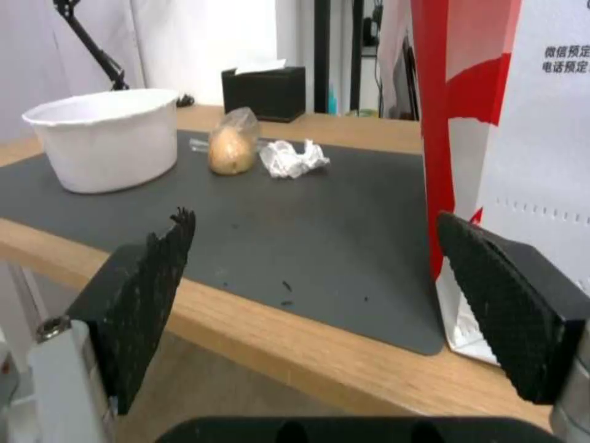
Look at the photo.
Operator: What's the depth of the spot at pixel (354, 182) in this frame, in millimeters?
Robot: 473 millimeters.
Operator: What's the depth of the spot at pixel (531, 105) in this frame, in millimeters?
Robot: 171 millimeters.
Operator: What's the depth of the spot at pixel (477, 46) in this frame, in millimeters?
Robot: 186 millimeters.
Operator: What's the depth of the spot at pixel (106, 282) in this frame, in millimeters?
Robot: 82 millimeters.
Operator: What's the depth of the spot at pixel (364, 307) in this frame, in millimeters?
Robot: 274 millimeters.
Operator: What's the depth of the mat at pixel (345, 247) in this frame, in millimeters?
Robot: 348 millimeters.
